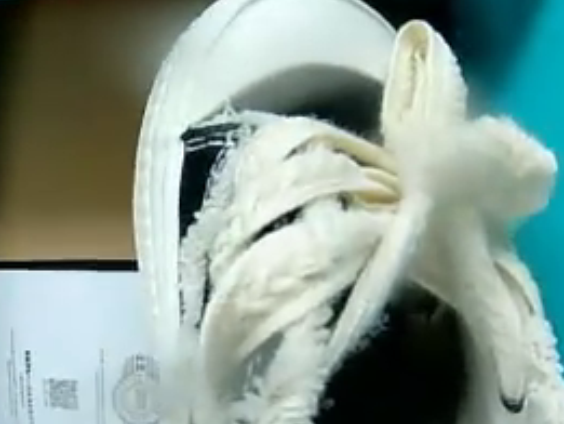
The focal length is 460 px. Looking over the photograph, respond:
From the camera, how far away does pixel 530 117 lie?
14.0cm

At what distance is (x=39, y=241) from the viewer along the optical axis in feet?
0.595

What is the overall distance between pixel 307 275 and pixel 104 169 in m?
0.144

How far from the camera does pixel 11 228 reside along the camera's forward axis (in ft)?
0.590

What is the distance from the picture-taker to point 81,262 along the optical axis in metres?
0.183

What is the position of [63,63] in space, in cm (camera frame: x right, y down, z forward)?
(-9.8, -7.4, 19.0)

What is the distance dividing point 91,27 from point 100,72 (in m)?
0.026

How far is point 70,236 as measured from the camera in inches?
7.23

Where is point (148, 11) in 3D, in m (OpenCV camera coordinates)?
(-0.059, -0.098, 0.197)

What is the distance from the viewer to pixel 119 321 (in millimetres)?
183

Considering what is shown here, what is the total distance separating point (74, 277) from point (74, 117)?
0.239 ft

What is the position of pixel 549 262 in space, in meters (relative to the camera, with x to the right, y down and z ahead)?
(0.086, 0.012, 0.127)

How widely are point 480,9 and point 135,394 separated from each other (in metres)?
0.224

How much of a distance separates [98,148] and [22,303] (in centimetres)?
7.8

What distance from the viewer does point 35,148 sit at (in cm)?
18.5

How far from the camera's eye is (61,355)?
0.178 m

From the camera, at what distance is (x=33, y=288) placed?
17.9 cm

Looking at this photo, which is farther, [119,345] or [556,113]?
[119,345]

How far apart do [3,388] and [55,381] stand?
0.028m
